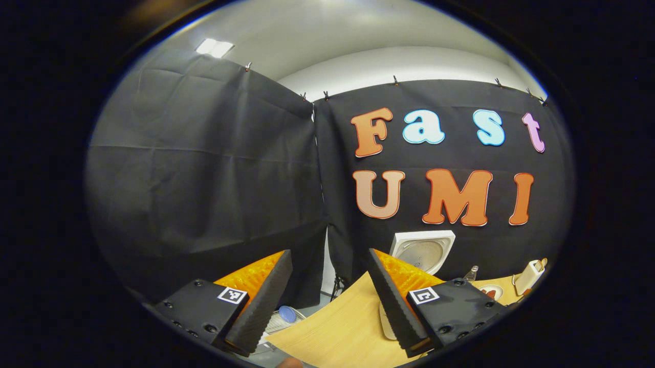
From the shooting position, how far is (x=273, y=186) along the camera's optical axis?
774 millimetres

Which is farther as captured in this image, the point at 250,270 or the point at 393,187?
the point at 393,187

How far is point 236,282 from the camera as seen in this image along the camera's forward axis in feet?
0.262

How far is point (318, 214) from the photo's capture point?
105.7cm

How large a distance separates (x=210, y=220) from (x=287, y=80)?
1.770 metres

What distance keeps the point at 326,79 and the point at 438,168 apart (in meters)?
1.230

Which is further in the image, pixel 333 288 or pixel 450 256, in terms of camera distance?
pixel 333 288

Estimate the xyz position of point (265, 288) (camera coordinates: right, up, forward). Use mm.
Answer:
(-40, -75, 80)

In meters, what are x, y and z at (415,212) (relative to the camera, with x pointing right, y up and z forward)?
(0.461, -0.162, 0.769)

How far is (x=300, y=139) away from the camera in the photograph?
101.7 cm

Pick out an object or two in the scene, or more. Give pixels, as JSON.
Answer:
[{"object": "toaster", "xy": [529, 275]}]

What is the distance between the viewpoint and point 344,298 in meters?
0.607

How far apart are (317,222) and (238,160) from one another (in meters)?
0.642

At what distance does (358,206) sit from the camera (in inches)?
40.20

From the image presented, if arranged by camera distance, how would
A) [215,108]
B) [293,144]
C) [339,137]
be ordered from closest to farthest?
[215,108] < [293,144] < [339,137]

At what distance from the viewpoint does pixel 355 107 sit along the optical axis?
3.250 ft

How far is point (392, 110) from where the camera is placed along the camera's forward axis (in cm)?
83.4

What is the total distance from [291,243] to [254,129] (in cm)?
69.5
